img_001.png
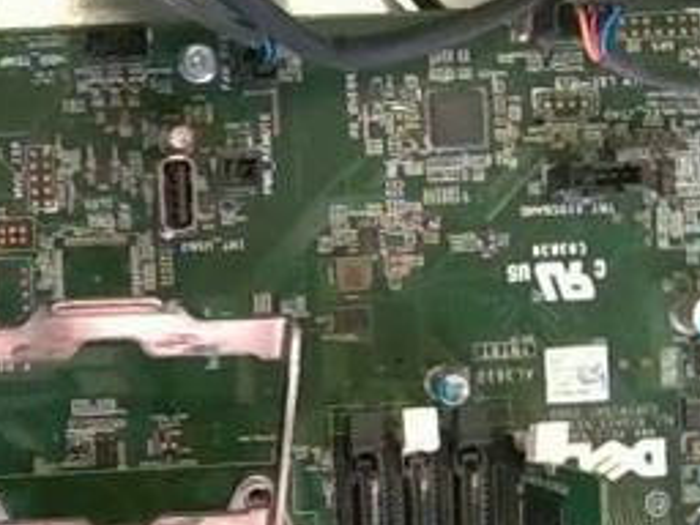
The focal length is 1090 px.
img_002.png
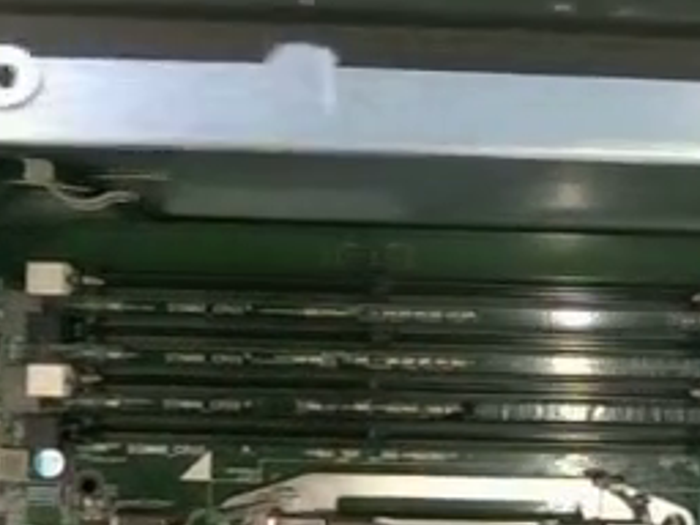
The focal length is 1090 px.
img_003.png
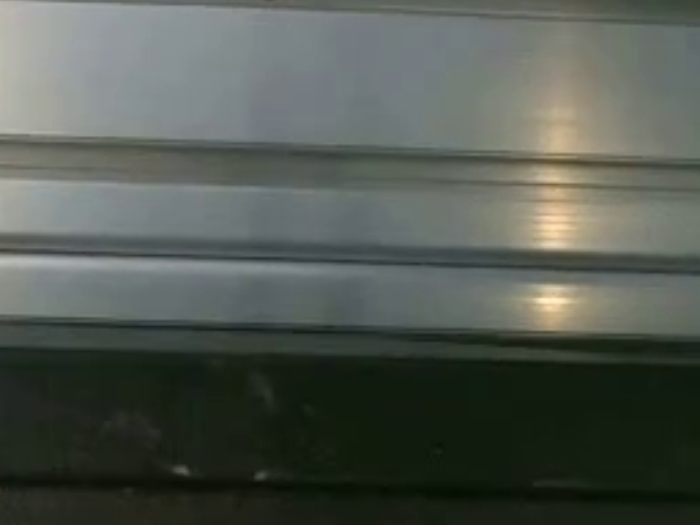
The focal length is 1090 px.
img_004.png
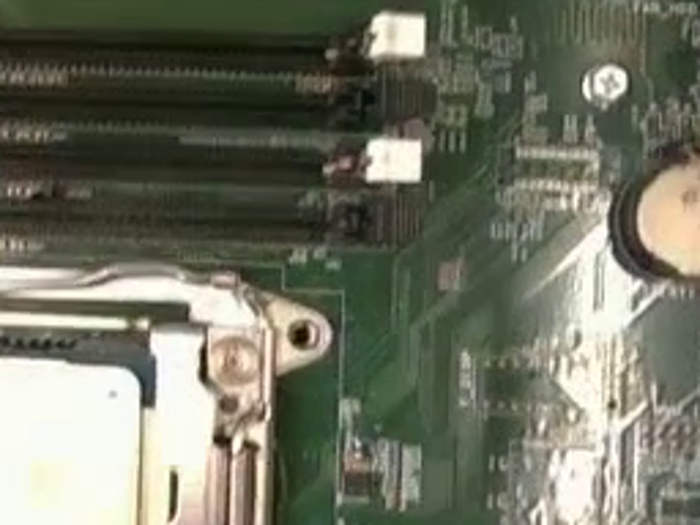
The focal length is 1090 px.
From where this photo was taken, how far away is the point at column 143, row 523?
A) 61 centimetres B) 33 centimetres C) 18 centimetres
C
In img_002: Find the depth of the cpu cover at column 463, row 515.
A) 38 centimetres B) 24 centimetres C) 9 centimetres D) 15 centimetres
B
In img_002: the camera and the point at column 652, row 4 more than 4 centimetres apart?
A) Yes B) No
A
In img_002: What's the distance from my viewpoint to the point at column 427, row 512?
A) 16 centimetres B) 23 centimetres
B
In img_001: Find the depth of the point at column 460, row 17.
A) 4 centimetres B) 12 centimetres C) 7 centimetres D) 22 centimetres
D
